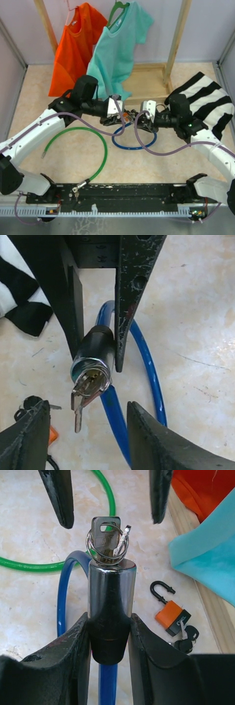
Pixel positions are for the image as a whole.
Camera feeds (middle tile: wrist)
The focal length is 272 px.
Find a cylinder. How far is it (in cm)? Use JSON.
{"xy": [94, 352], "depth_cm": 16.1}
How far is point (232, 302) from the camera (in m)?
0.373
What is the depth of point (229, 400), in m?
0.345
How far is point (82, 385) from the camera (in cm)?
15.1
